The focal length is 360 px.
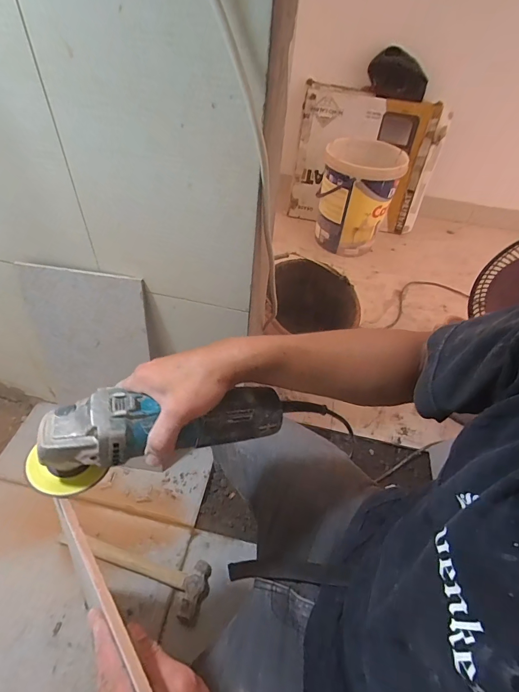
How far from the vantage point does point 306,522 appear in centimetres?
53.8

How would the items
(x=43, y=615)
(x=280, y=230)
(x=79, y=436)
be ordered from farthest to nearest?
(x=280, y=230) > (x=43, y=615) > (x=79, y=436)

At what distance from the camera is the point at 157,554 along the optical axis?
740 millimetres

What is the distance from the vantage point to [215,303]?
57.0 centimetres

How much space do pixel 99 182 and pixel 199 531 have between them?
69.3cm

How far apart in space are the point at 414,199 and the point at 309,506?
145.6cm

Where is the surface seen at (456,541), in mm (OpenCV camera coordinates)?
(133, 132, 240)

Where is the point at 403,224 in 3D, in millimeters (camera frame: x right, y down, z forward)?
(651, -551, 1609)

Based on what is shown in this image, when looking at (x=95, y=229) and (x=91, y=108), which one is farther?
(x=95, y=229)

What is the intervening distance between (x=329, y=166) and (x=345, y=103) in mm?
322

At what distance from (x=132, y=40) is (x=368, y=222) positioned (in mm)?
1177

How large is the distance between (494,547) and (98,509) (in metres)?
0.774

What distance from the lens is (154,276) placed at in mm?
555

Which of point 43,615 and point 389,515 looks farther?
point 43,615

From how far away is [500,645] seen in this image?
19.5cm

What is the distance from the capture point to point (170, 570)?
0.714 meters

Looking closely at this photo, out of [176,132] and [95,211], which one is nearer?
[176,132]

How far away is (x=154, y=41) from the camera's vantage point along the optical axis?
342 millimetres

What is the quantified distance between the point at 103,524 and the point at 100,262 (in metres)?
0.556

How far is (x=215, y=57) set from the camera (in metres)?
0.331

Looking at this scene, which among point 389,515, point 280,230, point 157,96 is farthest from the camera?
point 280,230

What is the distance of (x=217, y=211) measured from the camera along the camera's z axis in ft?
1.481

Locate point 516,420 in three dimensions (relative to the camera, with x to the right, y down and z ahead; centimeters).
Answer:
(18.2, 5.2, 25.1)
